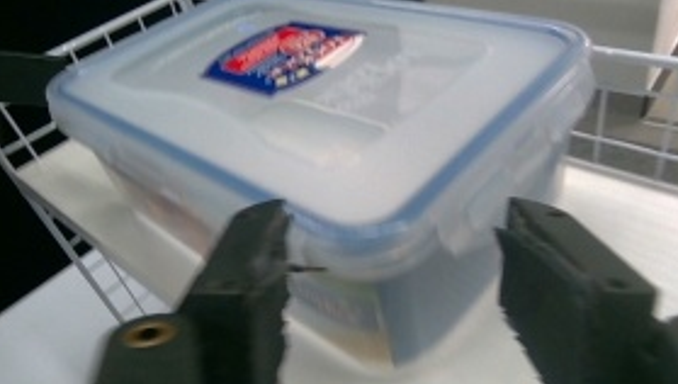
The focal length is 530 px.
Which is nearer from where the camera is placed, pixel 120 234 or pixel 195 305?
pixel 195 305

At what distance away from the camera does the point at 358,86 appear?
17.6 cm

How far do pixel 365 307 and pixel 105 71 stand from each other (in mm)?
163

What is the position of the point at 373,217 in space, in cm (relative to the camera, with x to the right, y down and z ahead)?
(0.7, 0.5, 10.3)

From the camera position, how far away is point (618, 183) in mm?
212

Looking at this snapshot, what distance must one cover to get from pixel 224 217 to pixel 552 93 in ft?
0.325

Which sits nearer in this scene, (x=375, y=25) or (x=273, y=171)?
(x=273, y=171)

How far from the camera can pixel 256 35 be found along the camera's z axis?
0.229 metres

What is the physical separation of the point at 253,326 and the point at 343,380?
105 mm

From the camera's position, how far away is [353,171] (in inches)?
4.99

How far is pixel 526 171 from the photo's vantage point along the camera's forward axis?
0.487 ft

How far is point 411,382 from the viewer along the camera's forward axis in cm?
16.1

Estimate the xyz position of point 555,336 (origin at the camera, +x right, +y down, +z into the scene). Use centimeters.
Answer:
(3.3, 2.2, 7.9)

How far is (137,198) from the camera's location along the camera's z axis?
24.4cm

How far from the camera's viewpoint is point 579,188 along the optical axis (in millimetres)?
215

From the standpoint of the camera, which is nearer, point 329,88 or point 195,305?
point 195,305

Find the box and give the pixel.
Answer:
(346, 115)

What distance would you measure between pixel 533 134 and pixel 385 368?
8.3 centimetres
